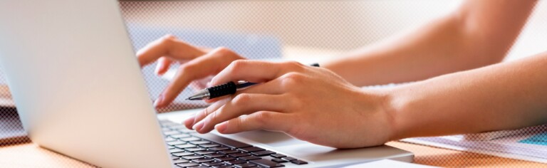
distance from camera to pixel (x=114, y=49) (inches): 28.5
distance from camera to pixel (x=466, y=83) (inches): 35.3
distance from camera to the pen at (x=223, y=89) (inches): 34.6
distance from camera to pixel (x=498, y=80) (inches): 34.9
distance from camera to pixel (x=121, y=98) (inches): 29.2
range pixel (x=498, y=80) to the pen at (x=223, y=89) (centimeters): 23.5
